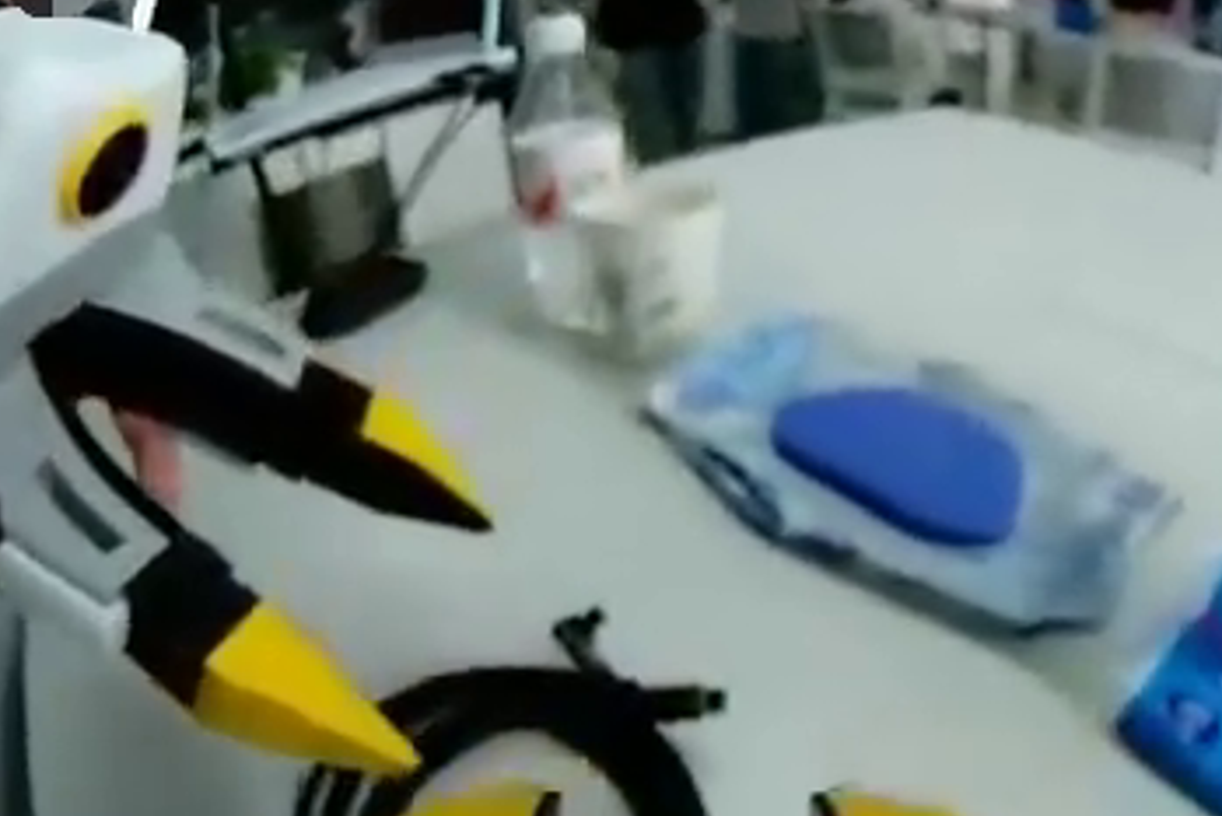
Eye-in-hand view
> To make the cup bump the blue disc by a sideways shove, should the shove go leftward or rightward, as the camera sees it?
rightward
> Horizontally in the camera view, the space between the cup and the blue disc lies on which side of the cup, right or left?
right
